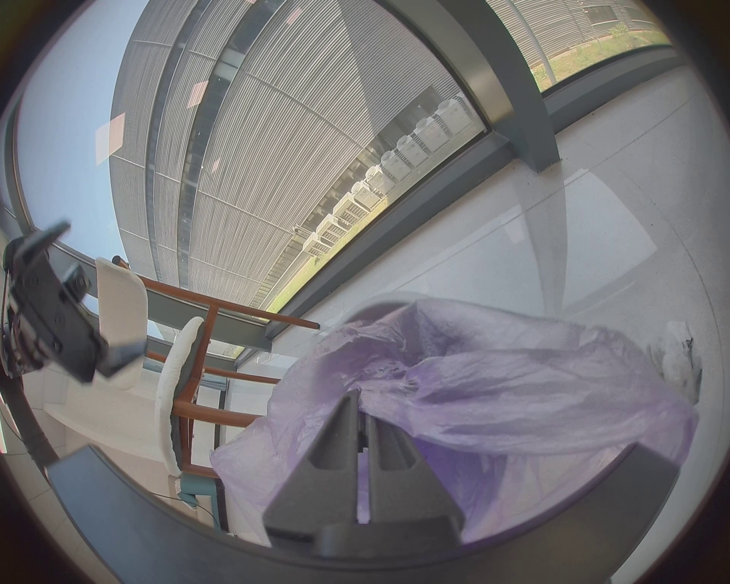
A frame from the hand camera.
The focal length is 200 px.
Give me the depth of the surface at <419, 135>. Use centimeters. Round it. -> Roughly 38 cm
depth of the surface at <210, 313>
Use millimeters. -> Roughly 500 mm
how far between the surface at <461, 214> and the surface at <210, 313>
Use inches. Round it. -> Roughly 29 in
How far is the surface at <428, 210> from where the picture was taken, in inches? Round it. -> Roughly 18 in
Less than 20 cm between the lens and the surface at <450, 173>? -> No
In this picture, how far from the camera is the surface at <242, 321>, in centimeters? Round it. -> Roughly 104 cm
